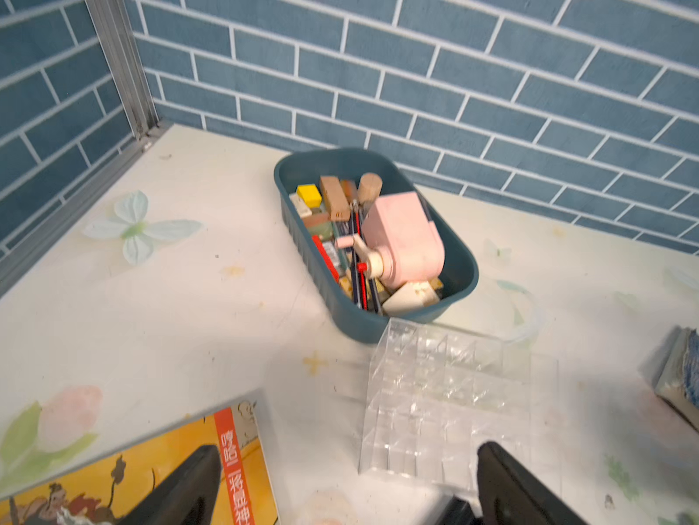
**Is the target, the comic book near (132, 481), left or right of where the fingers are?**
left

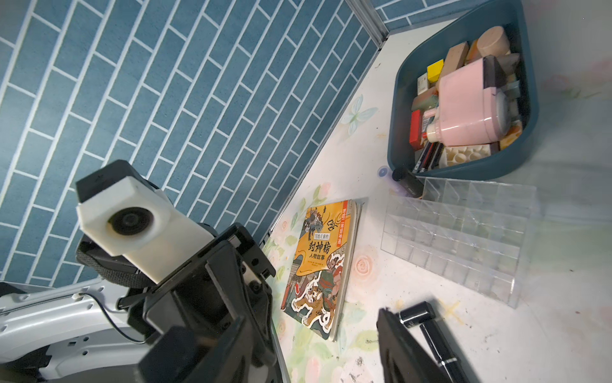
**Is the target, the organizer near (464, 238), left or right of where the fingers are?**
right

